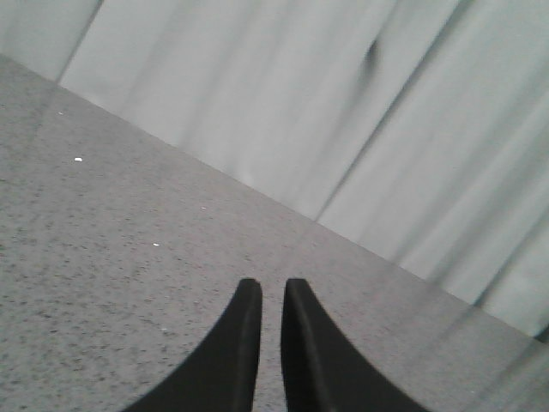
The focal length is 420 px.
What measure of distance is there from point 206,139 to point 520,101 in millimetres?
506

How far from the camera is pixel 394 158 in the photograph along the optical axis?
68.3 cm

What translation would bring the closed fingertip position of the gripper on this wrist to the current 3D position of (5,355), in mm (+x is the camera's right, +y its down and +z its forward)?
(-133, 50, 95)

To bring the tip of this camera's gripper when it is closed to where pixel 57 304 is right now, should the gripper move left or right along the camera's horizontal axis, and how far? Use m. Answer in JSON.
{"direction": "left", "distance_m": 0.130}

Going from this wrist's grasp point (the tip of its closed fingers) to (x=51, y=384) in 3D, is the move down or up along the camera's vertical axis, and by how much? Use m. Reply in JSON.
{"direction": "down", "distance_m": 0.064}

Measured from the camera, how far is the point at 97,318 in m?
0.264

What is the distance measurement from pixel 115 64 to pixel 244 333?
0.558 m

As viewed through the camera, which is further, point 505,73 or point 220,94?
point 505,73

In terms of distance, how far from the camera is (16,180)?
0.338m

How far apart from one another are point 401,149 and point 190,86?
0.342 meters

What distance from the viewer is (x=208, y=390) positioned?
0.214ft

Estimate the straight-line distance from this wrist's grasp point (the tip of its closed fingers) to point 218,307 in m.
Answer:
0.240

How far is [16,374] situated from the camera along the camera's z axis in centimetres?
20.6

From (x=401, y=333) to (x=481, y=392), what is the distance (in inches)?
4.39

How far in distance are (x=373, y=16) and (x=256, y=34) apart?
0.544 ft

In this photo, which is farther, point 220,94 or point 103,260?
point 220,94

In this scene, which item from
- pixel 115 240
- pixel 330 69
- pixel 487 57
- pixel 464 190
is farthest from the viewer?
pixel 464 190

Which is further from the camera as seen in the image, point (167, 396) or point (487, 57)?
point (487, 57)

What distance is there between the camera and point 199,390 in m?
0.065

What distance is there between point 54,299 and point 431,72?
57.7cm

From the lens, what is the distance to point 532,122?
2.292 ft

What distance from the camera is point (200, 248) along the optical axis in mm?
410

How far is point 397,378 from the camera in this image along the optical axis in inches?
16.30

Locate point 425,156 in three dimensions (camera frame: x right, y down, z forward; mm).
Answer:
(251, -54, 708)

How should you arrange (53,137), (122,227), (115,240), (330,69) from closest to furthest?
1. (115,240)
2. (122,227)
3. (53,137)
4. (330,69)

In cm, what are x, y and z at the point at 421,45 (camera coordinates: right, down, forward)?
(21.3, -20.9, 61.9)

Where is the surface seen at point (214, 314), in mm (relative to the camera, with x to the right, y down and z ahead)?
(-47, 99, 334)
